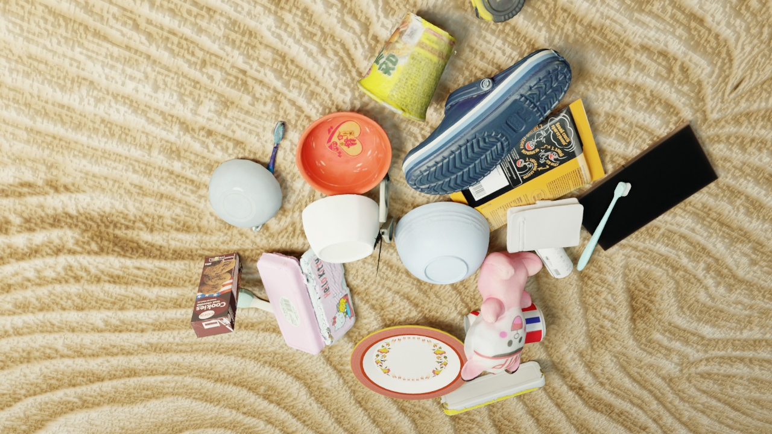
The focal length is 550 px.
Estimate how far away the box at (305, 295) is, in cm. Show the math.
Opposite edges: (282, 254), (316, 354)
True span across the line of sight ≈ 17.4 cm
Span in the image = sqrt((316 - 282)^2 + (354 - 254)^2) = 106 px
Depth = focal length * true span / span in the image = 550 * 17.4 / 106 = 90.3 cm
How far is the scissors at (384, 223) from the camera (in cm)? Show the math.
Opposite edges: (386, 174), (378, 273)
True span across the line of sight ≈ 14.2 cm
Span in the image = sqrt((386 - 378)^2 + (273 - 174)^2) = 99 px
Depth = focal length * true span / span in the image = 550 * 14.2 / 99 = 78.9 cm
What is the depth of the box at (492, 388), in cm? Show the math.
Opposite edges: (440, 404), (541, 371)
True span across the line of sight ≈ 21.1 cm
Span in the image = sqrt((541 - 440)^2 + (404 - 371)^2) = 106 px
Depth = focal length * true span / span in the image = 550 * 21.1 / 106 = 109.5 cm
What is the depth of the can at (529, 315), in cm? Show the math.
Opposite edges: (464, 331), (545, 321)
True span across the line of sight ≈ 14.5 cm
Span in the image = sqrt((545 - 464)^2 + (331 - 321)^2) = 82 px
Depth = focal length * true span / span in the image = 550 * 14.5 / 82 = 97.3 cm
